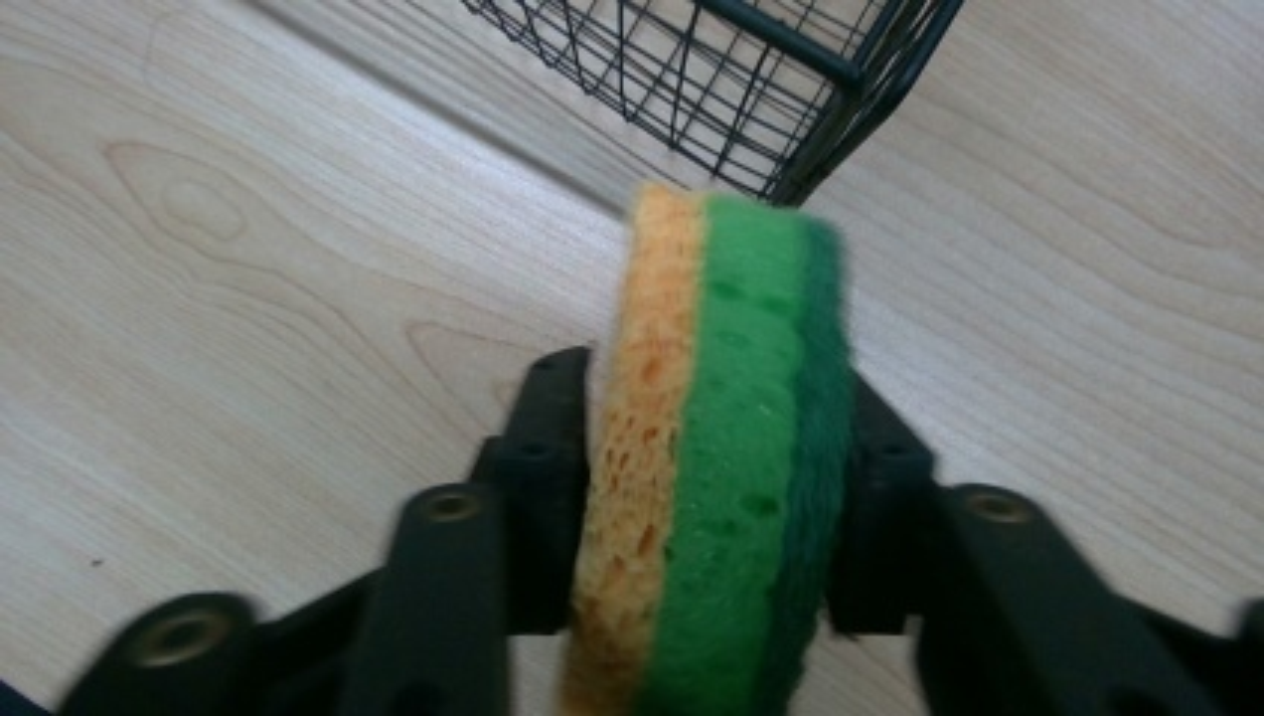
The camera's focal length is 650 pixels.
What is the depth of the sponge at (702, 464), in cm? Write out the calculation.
True span ~ 2.7 cm
Opposite edges: (601, 448), (842, 487)
Span in pixels = sqrt((842 - 601)**2 + (487 - 448)**2) = 244 px
Distance from the camera = focal length * true span / span in pixels = 650 * 2.7 / 244 = 7.2 cm
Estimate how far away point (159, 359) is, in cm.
17.4
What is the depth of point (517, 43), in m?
0.175
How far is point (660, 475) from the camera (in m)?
0.068
